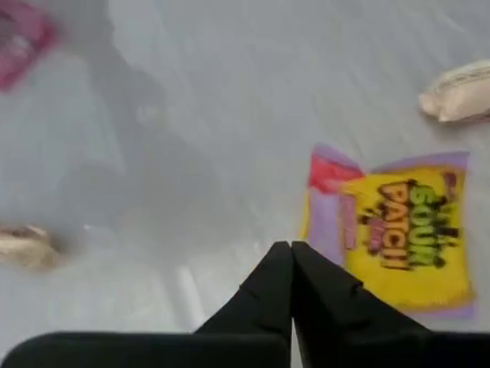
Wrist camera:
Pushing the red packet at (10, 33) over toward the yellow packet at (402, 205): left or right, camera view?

right

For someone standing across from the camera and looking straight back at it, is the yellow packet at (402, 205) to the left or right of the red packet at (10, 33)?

left

